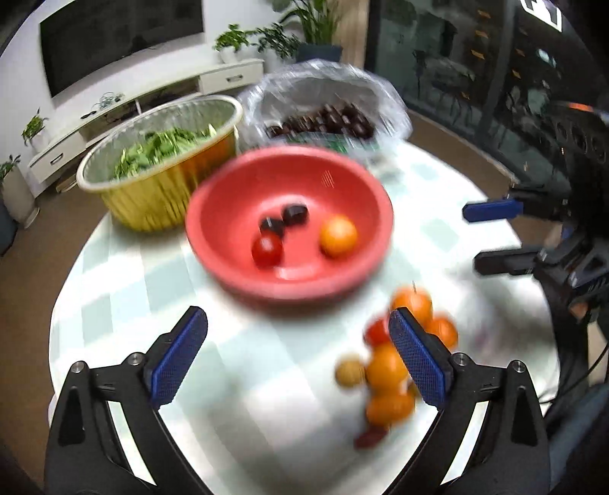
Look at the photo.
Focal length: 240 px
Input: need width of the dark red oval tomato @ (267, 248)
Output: Just about 0.030 meters.
